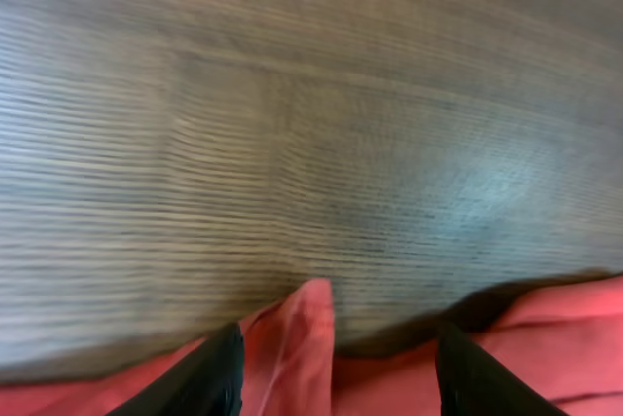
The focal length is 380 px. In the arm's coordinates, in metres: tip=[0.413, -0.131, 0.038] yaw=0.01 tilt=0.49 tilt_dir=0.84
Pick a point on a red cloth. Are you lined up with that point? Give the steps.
Red cloth: pixel (602, 341)
Spot straight below the gripper: (297, 288)
Offset right in the picture: about 0.145 m
Offset up in the picture: about -0.035 m
Picture right, in the arm's axes = (cos(yaw), sin(yaw)) = (cos(0.01), sin(0.01)) = (1.000, 0.010)
Picture up, in the arm's axes = (-sin(yaw), cos(yaw)) = (-0.010, 1.000)
Move = offset right * picture right + offset up * picture up = 0.145 * (1.000, 0.010) + (-0.035) * (-0.010, 1.000) = (0.145, -0.034) m
Target = tip + move = (0.413, -0.131) + (0.145, -0.034) = (0.558, -0.165) m
Distance to move = sqrt(0.145^2 + (-0.034)^2) = 0.149 m
Lined up (within 0.02 m)? 0.149 >= 0.02, so no
